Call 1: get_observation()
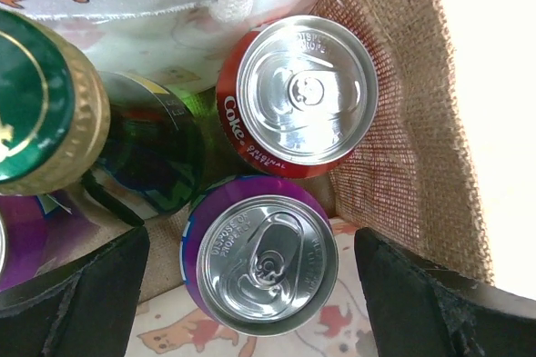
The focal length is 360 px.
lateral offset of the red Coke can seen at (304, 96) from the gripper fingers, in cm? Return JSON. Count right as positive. {"right_cm": 1.9}
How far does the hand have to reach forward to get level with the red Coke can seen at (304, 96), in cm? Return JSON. {"result_cm": 2.9}
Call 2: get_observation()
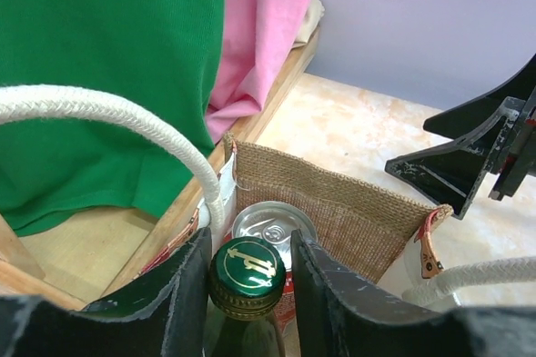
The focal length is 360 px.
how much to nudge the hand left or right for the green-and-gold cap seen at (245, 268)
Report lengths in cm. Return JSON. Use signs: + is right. {"right_cm": -0.2}
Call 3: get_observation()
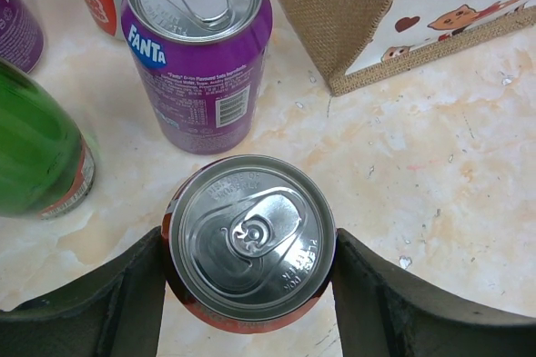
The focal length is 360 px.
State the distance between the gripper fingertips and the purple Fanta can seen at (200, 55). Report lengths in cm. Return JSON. {"result_cm": 7.6}
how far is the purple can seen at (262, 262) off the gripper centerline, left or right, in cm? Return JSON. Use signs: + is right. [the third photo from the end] {"right_cm": 0.4}
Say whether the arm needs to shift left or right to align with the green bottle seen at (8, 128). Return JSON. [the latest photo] {"result": "left"}
